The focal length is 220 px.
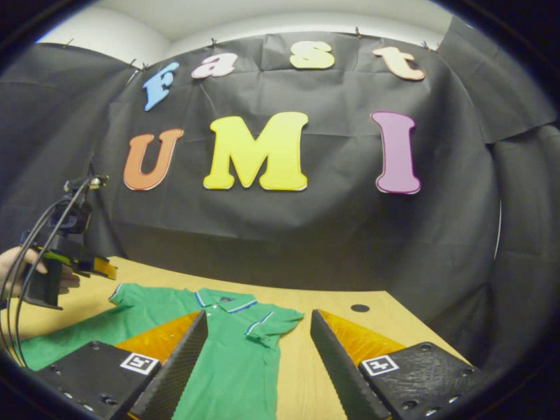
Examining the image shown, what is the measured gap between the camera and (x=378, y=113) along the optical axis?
0.577 metres

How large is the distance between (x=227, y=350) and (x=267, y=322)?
136 millimetres

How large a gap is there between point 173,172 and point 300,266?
588 mm

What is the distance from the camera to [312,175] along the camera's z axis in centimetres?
62.9

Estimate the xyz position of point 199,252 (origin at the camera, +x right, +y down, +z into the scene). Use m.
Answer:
(-0.273, 0.163, 0.672)

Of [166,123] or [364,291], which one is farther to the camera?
[166,123]

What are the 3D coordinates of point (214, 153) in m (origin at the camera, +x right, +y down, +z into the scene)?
(-0.224, -0.226, 0.693)

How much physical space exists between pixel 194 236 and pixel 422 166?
2.629 feet

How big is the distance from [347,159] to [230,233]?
0.448 metres

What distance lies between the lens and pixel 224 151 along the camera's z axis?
27.06 inches

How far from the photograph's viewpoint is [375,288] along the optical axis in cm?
62.4

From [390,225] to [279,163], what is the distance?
1.340 feet

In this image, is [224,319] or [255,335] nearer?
[255,335]

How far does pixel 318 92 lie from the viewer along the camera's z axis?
671 mm

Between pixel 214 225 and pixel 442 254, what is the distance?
770 millimetres

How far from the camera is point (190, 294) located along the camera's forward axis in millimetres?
496

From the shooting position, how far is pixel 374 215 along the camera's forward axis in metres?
0.595

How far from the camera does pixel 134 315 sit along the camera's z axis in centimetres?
33.0

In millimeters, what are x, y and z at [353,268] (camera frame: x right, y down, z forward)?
(238, 206, 623)

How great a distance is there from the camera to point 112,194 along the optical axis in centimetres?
72.9

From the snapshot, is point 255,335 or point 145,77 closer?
point 255,335

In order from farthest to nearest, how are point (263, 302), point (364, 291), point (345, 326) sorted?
point (364, 291) > point (263, 302) > point (345, 326)

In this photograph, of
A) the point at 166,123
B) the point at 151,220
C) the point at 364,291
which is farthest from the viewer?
the point at 166,123
